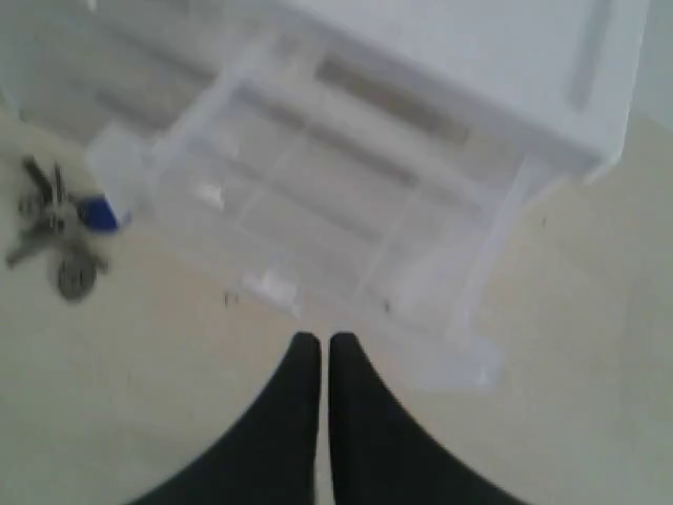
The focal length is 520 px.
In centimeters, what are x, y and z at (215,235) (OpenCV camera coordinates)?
(-9.3, 0.3, 40.2)

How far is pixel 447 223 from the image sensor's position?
0.475 m

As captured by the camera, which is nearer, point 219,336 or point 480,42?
point 480,42

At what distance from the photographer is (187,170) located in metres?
0.420

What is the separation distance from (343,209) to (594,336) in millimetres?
249

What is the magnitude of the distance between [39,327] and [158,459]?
0.379 ft

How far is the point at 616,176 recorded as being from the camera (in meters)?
0.567

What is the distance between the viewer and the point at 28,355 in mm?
333

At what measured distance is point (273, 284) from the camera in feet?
1.309

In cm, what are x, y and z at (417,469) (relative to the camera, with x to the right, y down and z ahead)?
(1.1, 3.1, 6.7)

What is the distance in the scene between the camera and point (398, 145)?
19.63 inches

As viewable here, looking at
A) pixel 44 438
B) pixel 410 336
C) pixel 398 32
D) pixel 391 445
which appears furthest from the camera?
pixel 410 336

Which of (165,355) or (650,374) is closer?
(165,355)

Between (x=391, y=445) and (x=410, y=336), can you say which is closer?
(x=391, y=445)

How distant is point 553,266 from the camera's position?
486 mm

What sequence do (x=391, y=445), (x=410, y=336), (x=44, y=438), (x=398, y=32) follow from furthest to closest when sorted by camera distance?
(x=410, y=336), (x=44, y=438), (x=398, y=32), (x=391, y=445)

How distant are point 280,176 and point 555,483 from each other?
1.055 ft

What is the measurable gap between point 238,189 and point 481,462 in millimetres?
279

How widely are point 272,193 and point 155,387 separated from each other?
0.577 ft

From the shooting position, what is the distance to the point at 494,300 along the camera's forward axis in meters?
0.451

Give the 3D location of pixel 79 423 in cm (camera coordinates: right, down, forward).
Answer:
(-15.8, 11.9, 32.4)

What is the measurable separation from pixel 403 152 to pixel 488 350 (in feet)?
0.648

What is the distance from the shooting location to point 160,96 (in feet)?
1.454
